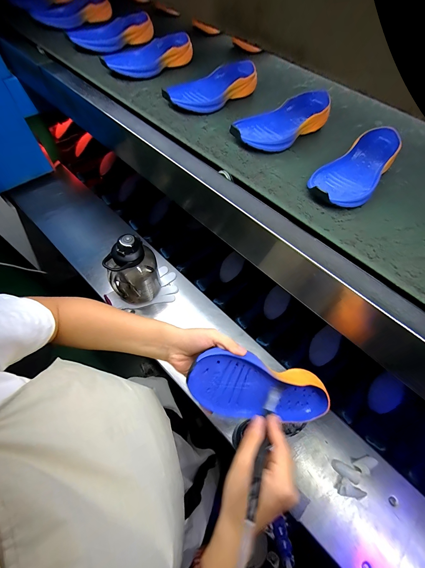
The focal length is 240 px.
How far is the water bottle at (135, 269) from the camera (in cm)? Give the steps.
Opposite edges: (131, 234), (131, 304)
True span ≈ 19.4 cm
Span in pixels = 304 - 234 = 70 px
Distance = focal length * true span / span in pixels = 240 * 19.4 / 70 = 66.5 cm
